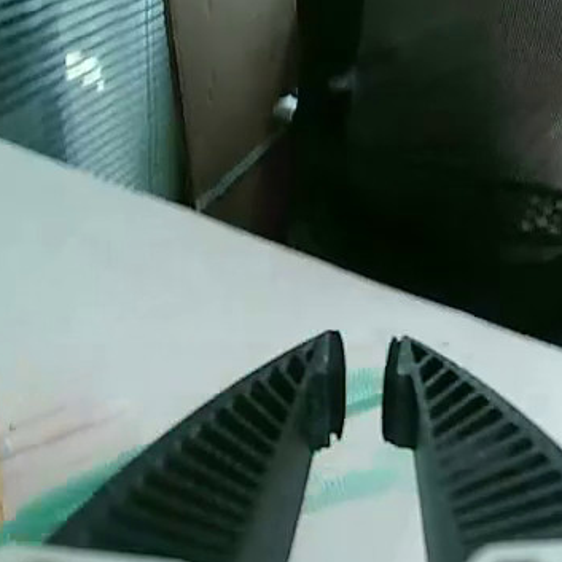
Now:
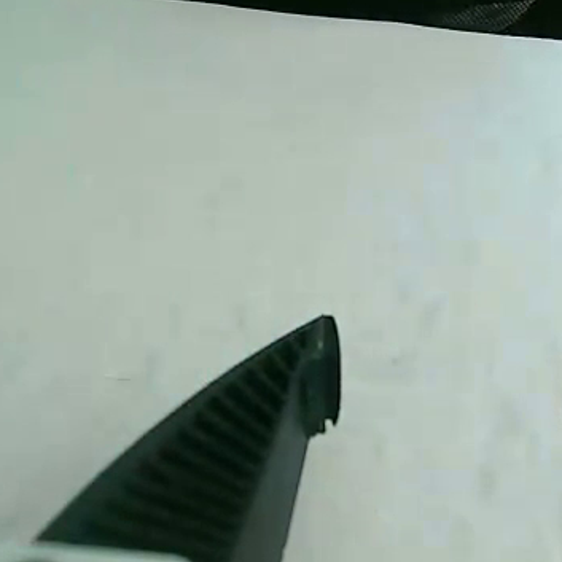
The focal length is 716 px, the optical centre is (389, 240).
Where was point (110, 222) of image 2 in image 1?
hidden
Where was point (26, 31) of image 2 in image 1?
[172, 270]
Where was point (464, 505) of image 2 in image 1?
out of view
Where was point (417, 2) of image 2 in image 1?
[486, 229]
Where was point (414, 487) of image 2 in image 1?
out of view
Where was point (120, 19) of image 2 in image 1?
[244, 270]
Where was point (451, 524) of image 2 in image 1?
out of view
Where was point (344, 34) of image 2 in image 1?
[416, 315]
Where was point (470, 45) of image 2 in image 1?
[516, 345]
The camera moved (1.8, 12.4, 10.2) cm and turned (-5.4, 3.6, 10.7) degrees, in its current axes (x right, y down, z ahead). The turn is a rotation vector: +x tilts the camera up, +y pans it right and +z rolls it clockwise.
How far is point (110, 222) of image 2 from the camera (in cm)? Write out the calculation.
In image 1: hidden, so can't triangulate
Depth ≈ 30.1 cm
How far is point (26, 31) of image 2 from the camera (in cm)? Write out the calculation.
In image 1: (172, 270)
Lens distortion: small
Without the rotation = (172, 270) rotated by (5.4, -3.6, -10.7) degrees = (126, 248)
Shift in y = 248 − 31 = 217 px
Pixels from centre = 248 − 240 = 8 px
Depth = (focal length × move down − pixels from centre × move ahead) ÷ shift = (716 × 12.4 − 8 × 10.2) ÷ 217 = (8878.4 − 81.6) ÷ 217 = 8796.8 ÷ 217 = 40.5 cm
